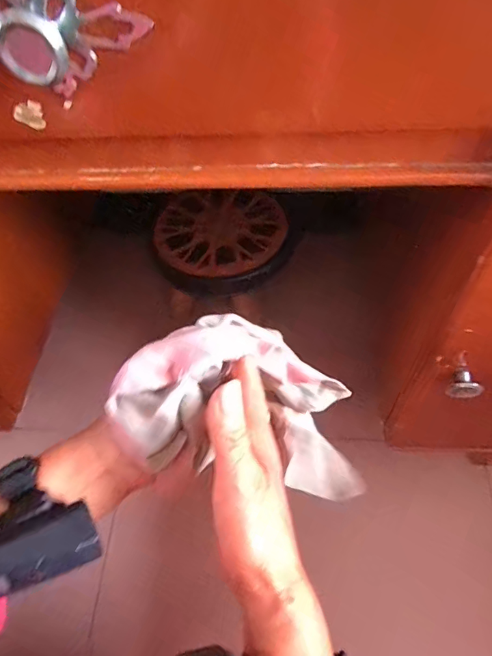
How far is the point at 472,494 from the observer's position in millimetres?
738

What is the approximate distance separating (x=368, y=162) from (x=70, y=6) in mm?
183

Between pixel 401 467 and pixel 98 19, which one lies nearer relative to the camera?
pixel 98 19

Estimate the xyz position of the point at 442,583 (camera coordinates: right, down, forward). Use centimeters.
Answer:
(31.3, 40.8, 71.9)

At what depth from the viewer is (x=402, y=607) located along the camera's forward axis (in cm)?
73.5

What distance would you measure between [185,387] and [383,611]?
2.183ft

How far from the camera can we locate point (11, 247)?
0.586 metres

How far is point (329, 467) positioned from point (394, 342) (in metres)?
0.472

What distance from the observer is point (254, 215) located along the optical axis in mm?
803

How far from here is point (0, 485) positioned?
0.296 meters

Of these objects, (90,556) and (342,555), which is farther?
(342,555)

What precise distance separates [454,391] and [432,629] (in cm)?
49.2

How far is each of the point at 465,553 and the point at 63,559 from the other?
2.235ft

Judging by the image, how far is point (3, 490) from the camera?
0.957 ft

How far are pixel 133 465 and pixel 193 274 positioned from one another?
495 mm

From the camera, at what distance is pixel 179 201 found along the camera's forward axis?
835 millimetres

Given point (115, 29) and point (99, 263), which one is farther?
point (99, 263)

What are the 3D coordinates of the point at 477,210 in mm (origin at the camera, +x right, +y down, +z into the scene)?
(356, -180, 692)

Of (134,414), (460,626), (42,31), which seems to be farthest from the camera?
(460,626)

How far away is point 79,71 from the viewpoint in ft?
0.784

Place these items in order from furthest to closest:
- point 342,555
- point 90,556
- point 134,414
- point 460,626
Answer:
1. point 342,555
2. point 460,626
3. point 134,414
4. point 90,556

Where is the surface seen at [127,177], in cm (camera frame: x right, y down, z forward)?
(-7.9, -10.1, 30.2)

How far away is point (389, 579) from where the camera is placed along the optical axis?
0.765 meters
